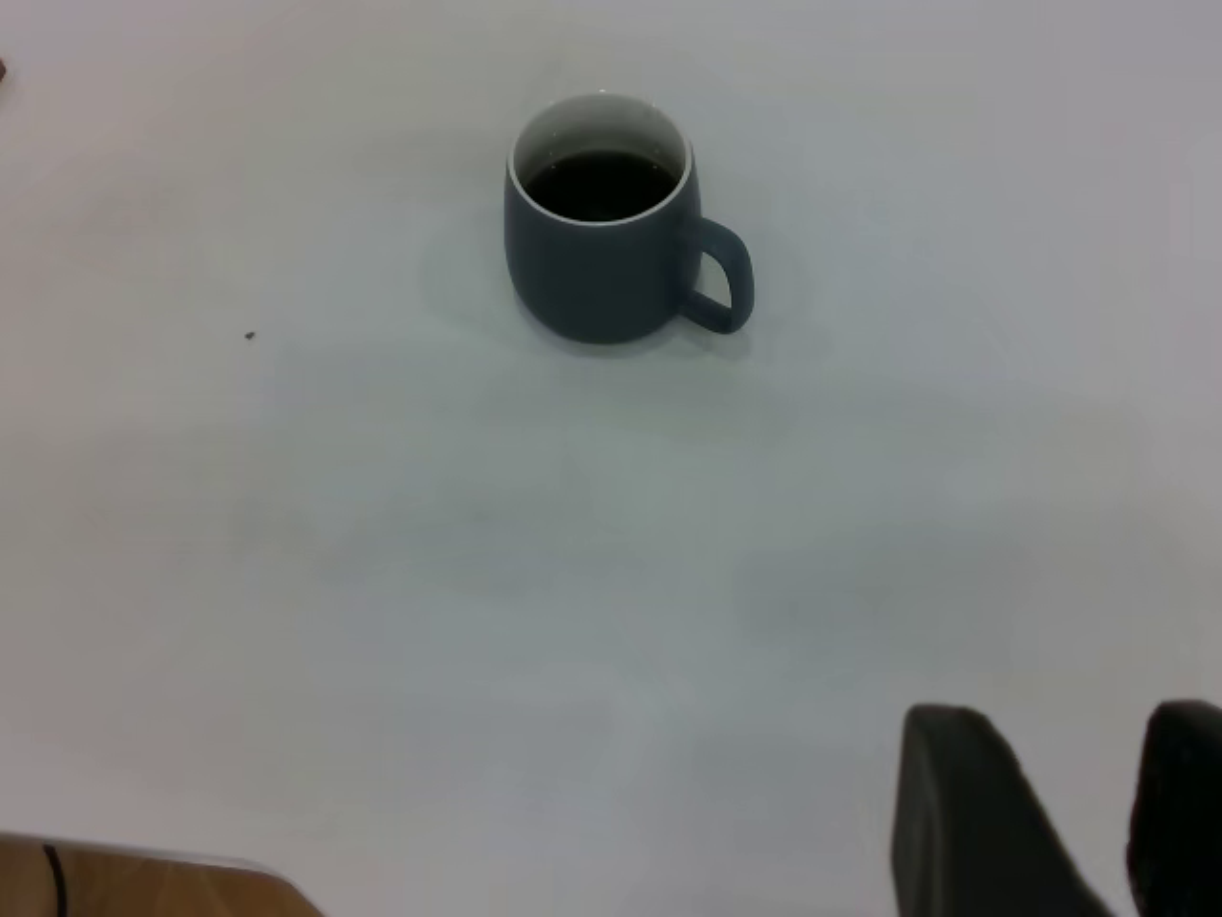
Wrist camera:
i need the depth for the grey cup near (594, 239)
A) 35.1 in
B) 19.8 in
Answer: B
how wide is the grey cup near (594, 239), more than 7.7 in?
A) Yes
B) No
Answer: B
